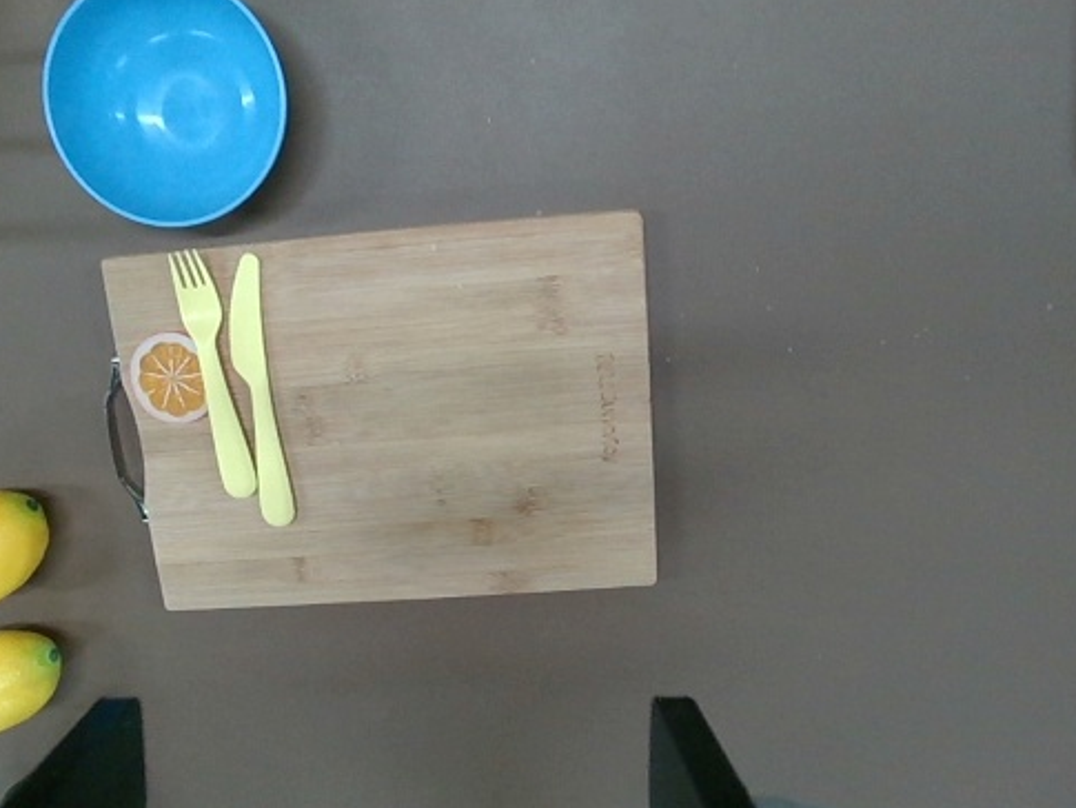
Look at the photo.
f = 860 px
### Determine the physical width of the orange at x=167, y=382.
4.7 cm

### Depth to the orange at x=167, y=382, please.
54.2 cm

